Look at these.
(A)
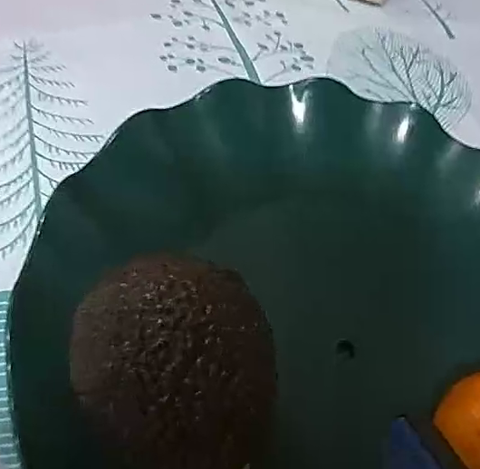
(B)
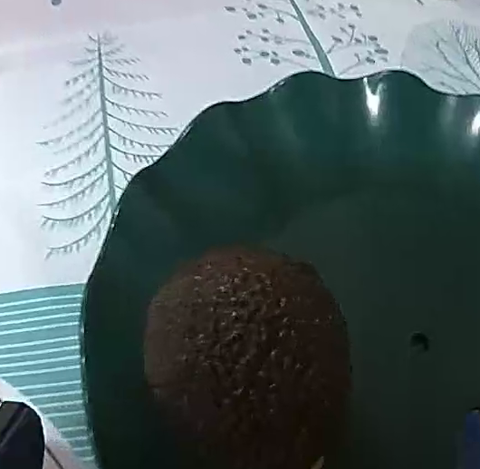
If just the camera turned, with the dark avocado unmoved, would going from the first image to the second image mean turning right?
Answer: no
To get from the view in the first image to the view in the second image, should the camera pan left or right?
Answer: left
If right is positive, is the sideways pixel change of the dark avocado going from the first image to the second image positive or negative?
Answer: positive
